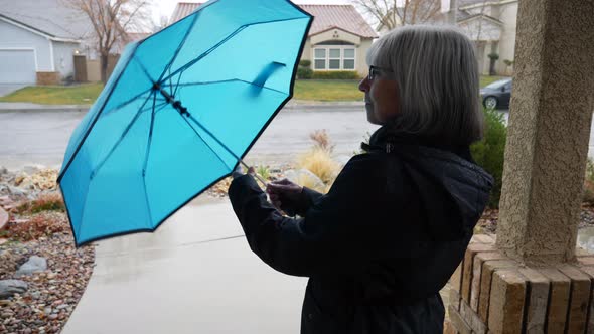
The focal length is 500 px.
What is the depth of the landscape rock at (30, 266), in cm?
441.4
